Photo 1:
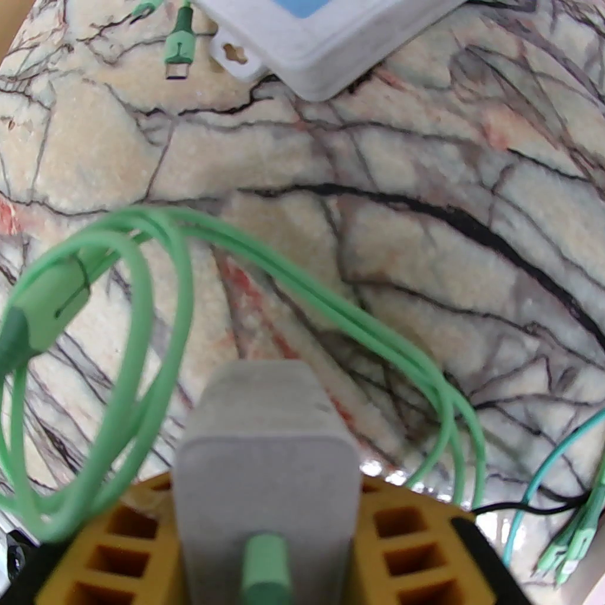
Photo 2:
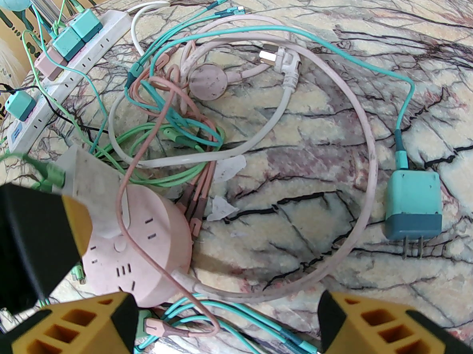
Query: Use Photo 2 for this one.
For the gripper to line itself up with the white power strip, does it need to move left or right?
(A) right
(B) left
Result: B
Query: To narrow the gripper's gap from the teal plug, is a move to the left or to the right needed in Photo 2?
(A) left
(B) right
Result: B
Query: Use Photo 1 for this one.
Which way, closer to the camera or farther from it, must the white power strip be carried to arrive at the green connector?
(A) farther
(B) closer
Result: B
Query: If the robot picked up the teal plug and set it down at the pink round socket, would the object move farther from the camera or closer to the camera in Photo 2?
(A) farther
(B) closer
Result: A
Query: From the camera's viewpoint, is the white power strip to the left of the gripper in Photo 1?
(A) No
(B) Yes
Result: A
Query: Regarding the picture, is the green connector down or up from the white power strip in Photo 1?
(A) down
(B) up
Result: A
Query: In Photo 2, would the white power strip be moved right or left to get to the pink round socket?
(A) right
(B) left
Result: A
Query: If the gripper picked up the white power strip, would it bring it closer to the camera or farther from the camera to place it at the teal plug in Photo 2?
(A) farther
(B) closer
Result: B
